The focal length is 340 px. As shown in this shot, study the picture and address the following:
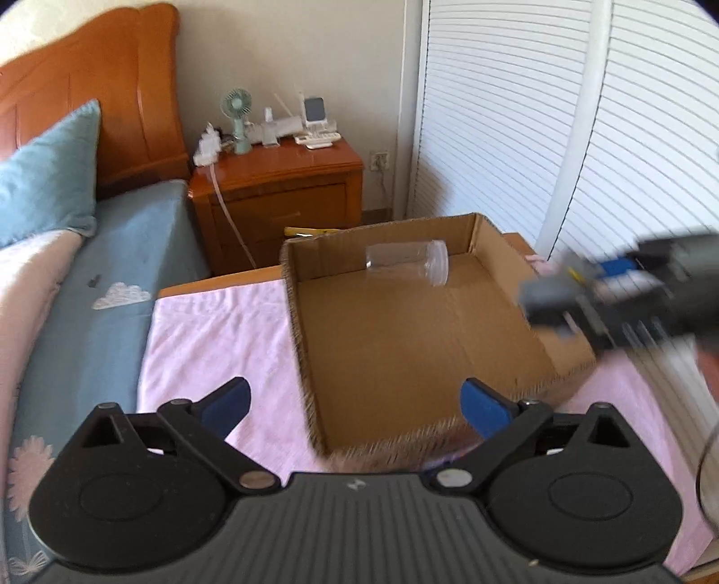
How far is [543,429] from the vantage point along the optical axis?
0.079 meters

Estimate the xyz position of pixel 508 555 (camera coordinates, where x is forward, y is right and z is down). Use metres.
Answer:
(0.037, 0.024, 0.040)

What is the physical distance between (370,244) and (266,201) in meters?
0.566

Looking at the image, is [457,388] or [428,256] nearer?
[457,388]

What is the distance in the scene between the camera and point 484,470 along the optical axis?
0.061 m

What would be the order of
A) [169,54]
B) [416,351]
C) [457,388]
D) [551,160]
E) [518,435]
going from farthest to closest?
[169,54] > [551,160] > [416,351] > [457,388] > [518,435]

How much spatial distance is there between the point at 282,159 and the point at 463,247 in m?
0.646

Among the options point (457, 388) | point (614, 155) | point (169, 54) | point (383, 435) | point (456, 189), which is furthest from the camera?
point (456, 189)

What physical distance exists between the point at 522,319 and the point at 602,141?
16.21 inches

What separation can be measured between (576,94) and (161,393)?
83.1 centimetres

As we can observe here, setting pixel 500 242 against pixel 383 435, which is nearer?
pixel 383 435

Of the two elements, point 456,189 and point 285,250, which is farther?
point 456,189

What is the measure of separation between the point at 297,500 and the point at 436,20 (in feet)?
4.185

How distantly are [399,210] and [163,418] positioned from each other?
1485mm

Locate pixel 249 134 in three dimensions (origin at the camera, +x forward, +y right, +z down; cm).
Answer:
(93.7, -33.7, -53.1)

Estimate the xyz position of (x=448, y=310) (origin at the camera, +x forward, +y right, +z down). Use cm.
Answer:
(36.6, 10.4, 0.9)

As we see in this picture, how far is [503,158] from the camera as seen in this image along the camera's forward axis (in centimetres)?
77.6

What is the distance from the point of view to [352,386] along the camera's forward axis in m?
0.300

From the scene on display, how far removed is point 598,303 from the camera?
140mm

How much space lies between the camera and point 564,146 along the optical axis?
1.808ft

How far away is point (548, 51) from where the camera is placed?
1.548ft

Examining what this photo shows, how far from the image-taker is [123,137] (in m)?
0.740

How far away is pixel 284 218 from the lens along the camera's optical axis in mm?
914
